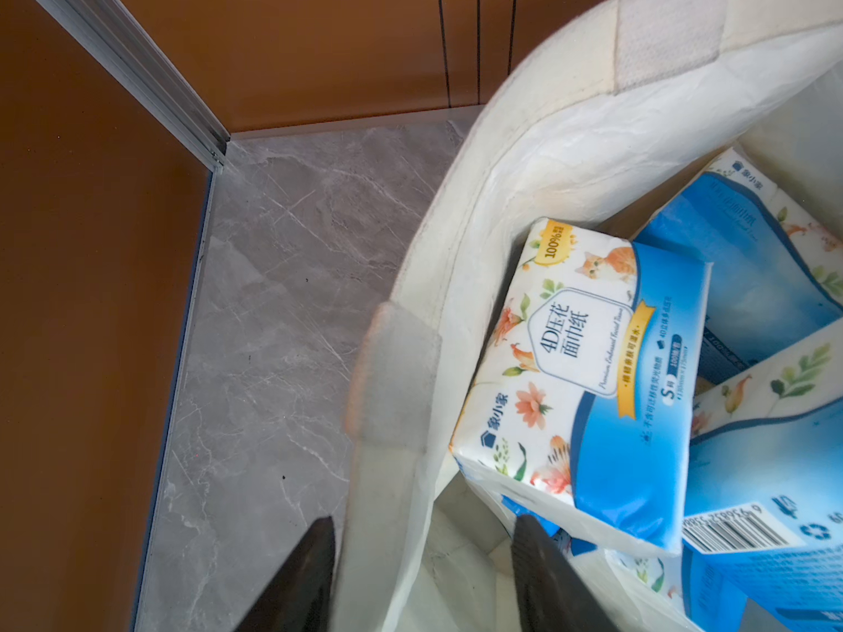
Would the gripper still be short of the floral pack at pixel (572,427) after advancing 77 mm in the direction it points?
no
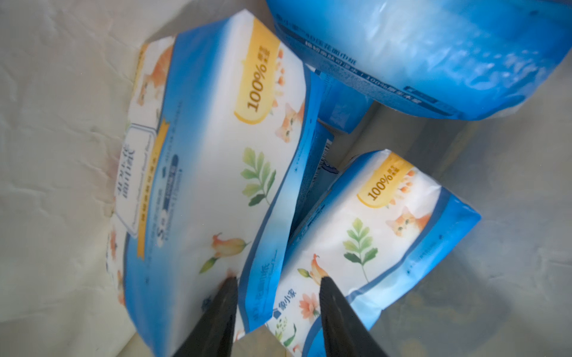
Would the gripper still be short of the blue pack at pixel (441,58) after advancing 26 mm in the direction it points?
yes
